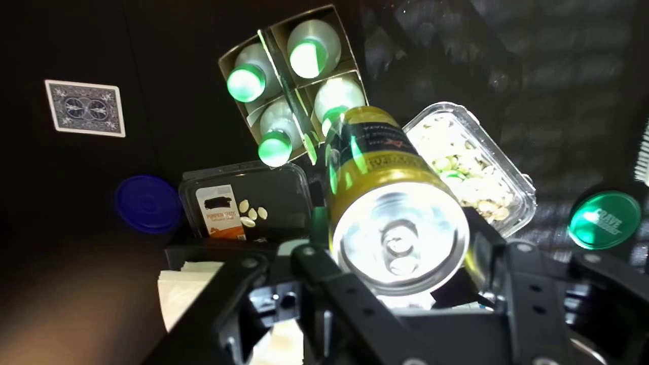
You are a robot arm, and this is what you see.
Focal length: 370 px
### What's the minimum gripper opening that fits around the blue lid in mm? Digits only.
91

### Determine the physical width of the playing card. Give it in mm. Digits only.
65

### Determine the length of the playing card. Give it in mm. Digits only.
92

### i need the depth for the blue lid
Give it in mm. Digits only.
517

